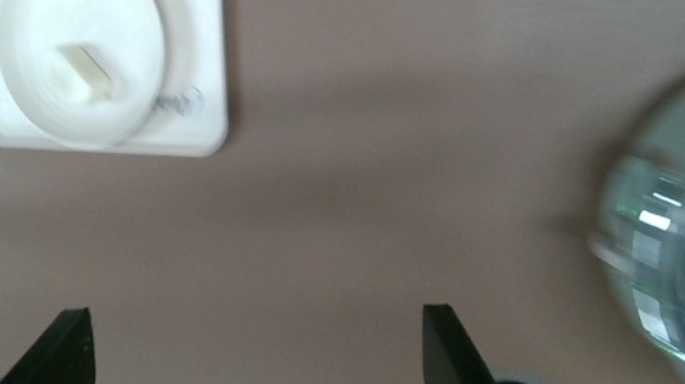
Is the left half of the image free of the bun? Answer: no
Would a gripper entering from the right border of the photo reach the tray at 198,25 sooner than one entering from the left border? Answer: no
